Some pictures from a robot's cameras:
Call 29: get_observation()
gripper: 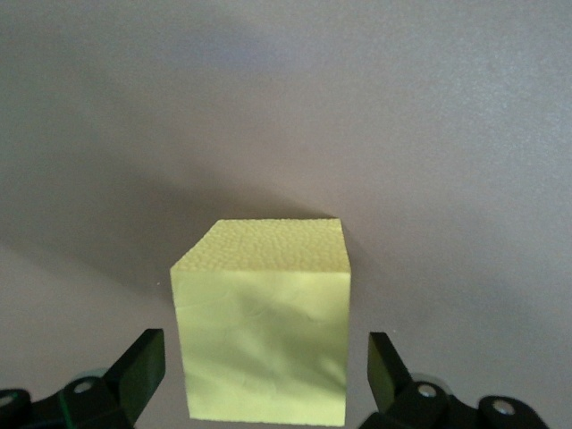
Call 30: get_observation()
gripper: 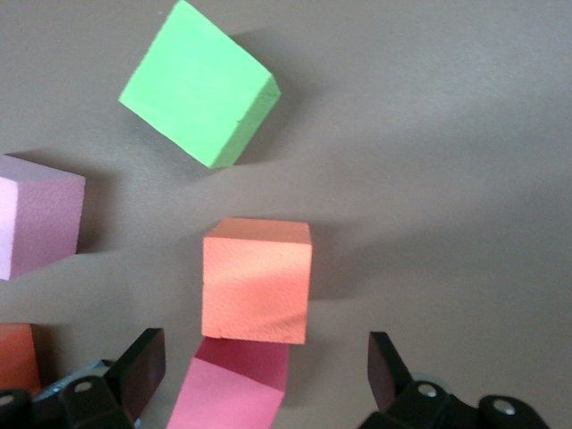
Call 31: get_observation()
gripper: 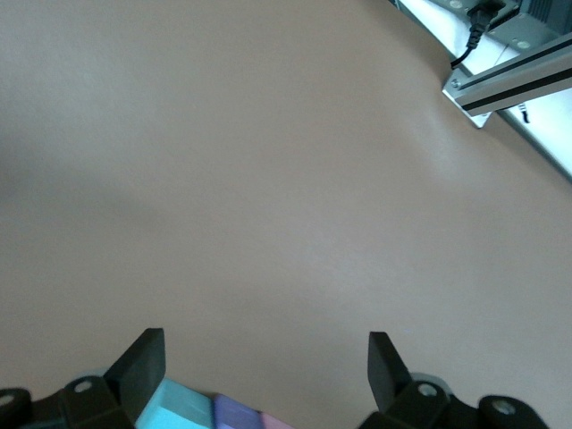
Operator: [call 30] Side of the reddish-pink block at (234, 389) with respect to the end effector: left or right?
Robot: left
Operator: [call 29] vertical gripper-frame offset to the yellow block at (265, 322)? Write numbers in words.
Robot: up: three centimetres
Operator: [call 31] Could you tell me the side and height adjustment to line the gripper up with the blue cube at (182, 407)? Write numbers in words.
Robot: left: ten centimetres, down: fifteen centimetres
